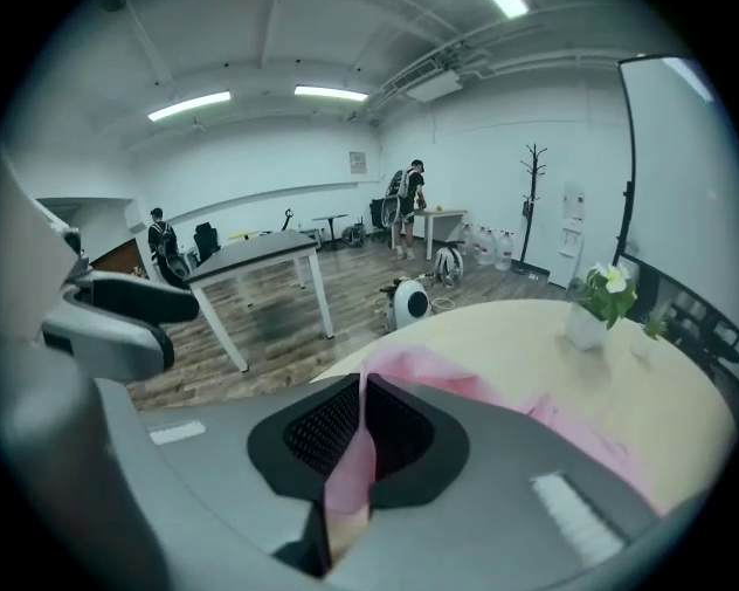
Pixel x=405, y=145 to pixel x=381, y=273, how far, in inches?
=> around 127.2 inches
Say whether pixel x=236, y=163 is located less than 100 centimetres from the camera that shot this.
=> no
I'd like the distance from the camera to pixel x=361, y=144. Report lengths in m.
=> around 3.586 metres
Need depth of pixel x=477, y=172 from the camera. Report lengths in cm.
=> around 223.7 centimetres
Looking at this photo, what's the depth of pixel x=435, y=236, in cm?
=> around 344.2 centimetres
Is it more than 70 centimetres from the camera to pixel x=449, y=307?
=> yes
